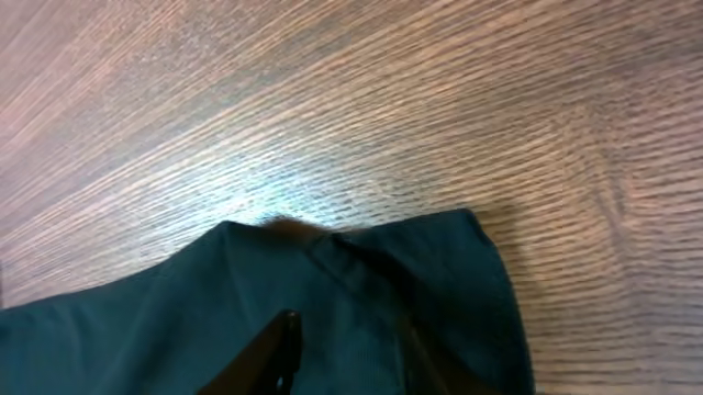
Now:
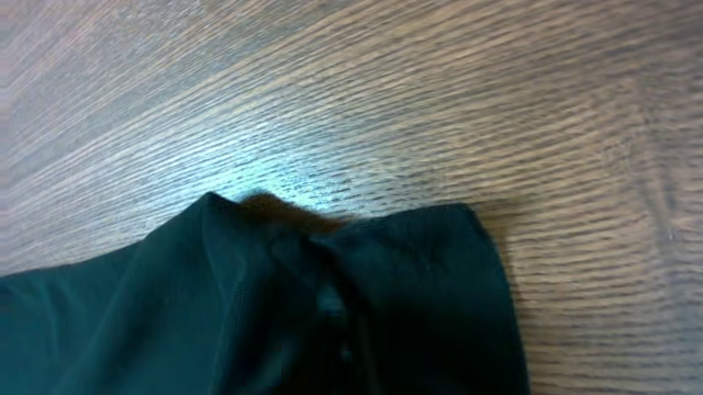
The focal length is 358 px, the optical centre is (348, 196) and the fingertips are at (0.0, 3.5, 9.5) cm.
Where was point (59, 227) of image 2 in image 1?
[80, 254]
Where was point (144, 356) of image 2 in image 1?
[167, 370]
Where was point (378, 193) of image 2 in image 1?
[376, 211]
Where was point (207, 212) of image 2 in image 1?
[228, 235]
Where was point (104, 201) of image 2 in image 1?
[124, 228]
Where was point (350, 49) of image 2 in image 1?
[346, 86]
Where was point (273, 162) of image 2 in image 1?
[281, 187]
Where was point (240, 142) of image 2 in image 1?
[250, 169]
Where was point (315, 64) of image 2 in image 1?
[315, 99]
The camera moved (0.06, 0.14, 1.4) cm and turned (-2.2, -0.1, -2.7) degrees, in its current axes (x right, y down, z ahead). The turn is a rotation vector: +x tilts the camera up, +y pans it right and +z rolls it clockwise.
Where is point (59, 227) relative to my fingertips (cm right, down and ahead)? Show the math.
In image 1: (80, 254)
Lens distortion: small
Without the rotation = (80, 254) rotated by (2.2, 0.1, 2.7) degrees = (80, 227)
Disparity in x = 80 − 59 = 21 px
Pixels from centre = 80 − 348 = -268 px
Depth = (focal length × move right − pixels from centre × move ahead) ÷ disparity = (358 × 0.06 − (-268) × 1.4) ÷ 21 = (21.48 − (-375.2)) ÷ 21 = 396.68 ÷ 21 = 18.9 cm
Right of the camera ≈ -15.5 cm
Down from the camera ≈ 1.7 cm
Offset = (right, down, depth) − fingertips = (-15.5, 1.7, 18.9) − (0.0, 3.5, 9.5) = (-15.5, -1.8, 9.4) cm
Between the fingers? no
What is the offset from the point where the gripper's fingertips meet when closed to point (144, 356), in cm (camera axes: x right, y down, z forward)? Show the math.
In image 1: (167, 370)
Lens distortion: small
Without the rotation = (167, 370) rotated by (2.2, 0.1, 2.7) degrees = (163, 345)
Disparity in x = 163 − 144 = 19 px
Pixels from centre = 163 − 348 = -185 px
Depth = (focal length × move right − pixels from centre × move ahead) ÷ disparity = (358 × 0.06 − (-185) × 1.4) ÷ 19 = (21.48 − (-259)) ÷ 19 = 280.48 ÷ 19 = 14.8 cm
Right of the camera ≈ -8.6 cm
Down from the camera ≈ 6.7 cm
Offset = (right, down, depth) − fingertips = (-8.6, 6.7, 14.8) − (0.0, 3.5, 9.5) = (-8.6, 3.2, 5.3) cm
Between the fingers? no
